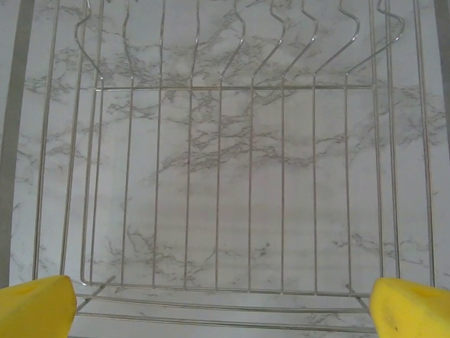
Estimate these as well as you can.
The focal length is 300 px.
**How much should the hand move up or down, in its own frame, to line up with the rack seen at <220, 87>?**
up: 0.025 m

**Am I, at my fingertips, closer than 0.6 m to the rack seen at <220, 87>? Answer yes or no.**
yes

